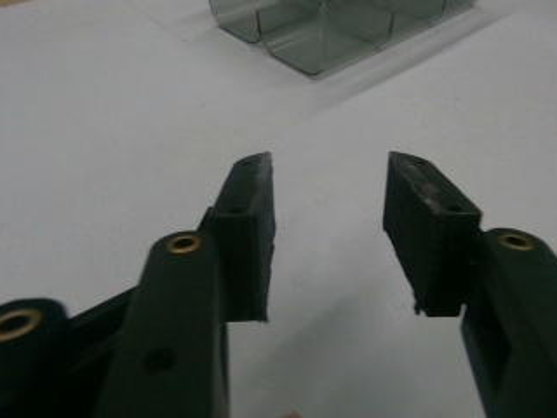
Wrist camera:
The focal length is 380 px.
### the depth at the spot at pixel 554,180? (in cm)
16.2 cm

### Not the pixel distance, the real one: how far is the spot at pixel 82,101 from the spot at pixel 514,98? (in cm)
25.0 cm

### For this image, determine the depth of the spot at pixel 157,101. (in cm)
22.3 cm

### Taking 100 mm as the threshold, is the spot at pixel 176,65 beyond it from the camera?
Yes

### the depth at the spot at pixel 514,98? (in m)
0.207 m

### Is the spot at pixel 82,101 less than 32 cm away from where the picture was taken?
Yes

